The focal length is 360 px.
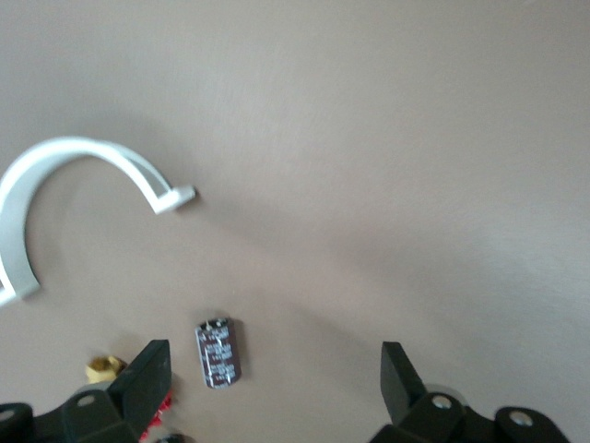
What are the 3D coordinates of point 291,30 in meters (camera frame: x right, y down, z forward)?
(-0.005, -0.145, 0.264)

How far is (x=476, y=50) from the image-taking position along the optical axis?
0.248m

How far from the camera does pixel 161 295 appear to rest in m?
0.304

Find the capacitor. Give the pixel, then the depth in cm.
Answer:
(218,353), 27.7 cm

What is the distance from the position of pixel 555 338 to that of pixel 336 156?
0.689 feet

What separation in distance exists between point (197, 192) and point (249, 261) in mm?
70

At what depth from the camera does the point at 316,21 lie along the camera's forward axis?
26.1 centimetres

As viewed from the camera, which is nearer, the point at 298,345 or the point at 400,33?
the point at 400,33

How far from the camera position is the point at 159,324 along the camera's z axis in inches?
12.12

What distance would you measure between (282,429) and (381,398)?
0.089m

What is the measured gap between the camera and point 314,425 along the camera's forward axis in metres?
0.297

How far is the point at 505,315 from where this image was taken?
26.4cm

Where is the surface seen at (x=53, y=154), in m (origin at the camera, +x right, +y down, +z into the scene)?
(-0.198, -0.057, 0.286)

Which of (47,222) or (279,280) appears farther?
(47,222)

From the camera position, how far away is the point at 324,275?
0.923ft

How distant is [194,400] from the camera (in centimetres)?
31.1

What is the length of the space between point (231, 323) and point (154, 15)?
252 millimetres

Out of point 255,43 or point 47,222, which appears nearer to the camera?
point 255,43
